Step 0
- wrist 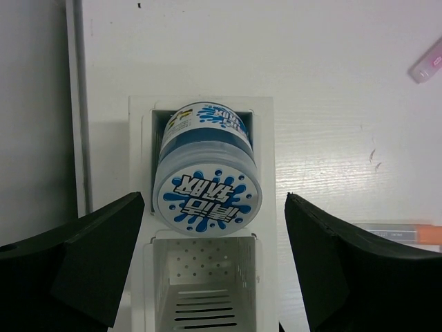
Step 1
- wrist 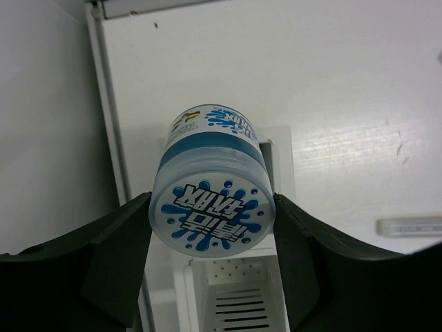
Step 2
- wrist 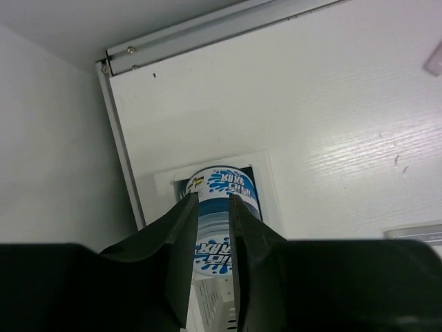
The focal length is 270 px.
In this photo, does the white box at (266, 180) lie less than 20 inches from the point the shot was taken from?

Yes

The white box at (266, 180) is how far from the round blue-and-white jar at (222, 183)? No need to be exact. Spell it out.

Five inches

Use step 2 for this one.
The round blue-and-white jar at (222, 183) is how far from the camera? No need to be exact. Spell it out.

Nine inches

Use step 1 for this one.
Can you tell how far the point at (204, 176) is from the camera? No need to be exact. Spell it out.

Five inches

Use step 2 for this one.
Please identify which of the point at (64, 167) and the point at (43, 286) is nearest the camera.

The point at (43, 286)

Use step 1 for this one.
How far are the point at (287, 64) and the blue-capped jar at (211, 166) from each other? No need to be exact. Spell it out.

Eleven inches

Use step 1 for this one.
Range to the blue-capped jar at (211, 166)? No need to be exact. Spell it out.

Five inches

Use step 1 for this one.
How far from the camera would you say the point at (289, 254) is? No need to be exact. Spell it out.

Four inches

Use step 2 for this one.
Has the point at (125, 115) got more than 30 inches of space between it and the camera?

No

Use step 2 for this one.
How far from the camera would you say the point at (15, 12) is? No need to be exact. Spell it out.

Thirteen inches

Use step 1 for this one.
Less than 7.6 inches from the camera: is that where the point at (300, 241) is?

Yes

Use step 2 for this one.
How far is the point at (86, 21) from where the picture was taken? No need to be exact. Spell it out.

Fourteen inches

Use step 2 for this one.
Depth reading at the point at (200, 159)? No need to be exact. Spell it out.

Fifteen inches

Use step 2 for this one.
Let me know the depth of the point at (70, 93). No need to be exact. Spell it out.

Seventeen inches

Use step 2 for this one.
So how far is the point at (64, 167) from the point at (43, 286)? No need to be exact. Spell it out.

Sixteen inches

